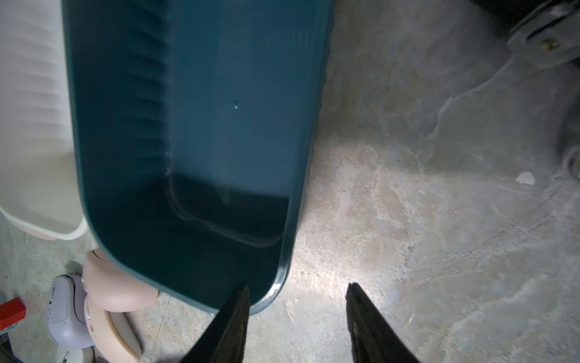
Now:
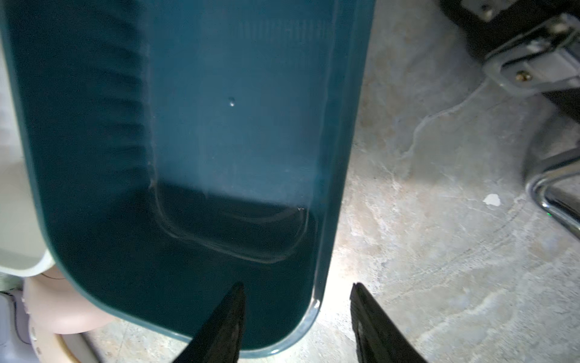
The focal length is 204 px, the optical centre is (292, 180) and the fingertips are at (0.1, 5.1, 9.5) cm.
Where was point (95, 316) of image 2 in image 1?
[139, 297]
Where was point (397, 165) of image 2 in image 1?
[421, 146]
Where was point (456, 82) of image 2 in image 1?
[480, 61]
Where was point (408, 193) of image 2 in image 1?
[434, 174]
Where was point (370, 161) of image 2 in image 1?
[394, 144]
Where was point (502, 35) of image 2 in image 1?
[523, 6]
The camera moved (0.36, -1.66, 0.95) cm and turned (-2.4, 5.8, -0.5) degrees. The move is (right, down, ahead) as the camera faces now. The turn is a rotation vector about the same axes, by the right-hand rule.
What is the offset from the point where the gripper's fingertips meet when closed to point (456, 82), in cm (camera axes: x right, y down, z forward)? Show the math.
Same point in image 1: (480, 61)
Lens distortion: small, but non-square pixels can throw off triangulation
Depth: about 11.8 cm
Right of the camera: about 9.5 cm
Down from the camera: about -5.3 cm
From the fingertips = (right, down, depth) - fingertips = (9.5, -5.3, 11.8) - (0.1, 5.1, 9.5) = (9.4, -10.4, 2.3) cm
Between the fingers? no
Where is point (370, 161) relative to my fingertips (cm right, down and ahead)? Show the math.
Same point in image 1: (394, 144)
Lens distortion: small
Without the rotation = (394, 144) rotated by (2.4, -5.8, 0.5) degrees = (370, 138)
Shift in y = 138 - 161 = -23 px
Pixels from centre = 138 - 180 = -42 px
Depth = (focal length * move down - pixels from centre * move ahead) / shift = (204 * (-1.66) - (-42) * 0.95) / (-23) = (-338.64 - (-39.9)) / (-23) = -298.74 / (-23) = 13.0 cm
Right of the camera = (x - centre x) * depth / focal length = (370 - 292) * 13.0 / 204 = 5.0 cm
Down from the camera = (y - centre y) * depth / focal length = (161 - 180) * 13.0 / 204 = -1.2 cm
From the fingertips = (right, down, depth) - fingertips = (5.0, -1.2, 13.0) - (0.1, 5.1, 9.5) = (4.9, -6.3, 3.5) cm
Between the fingers? no
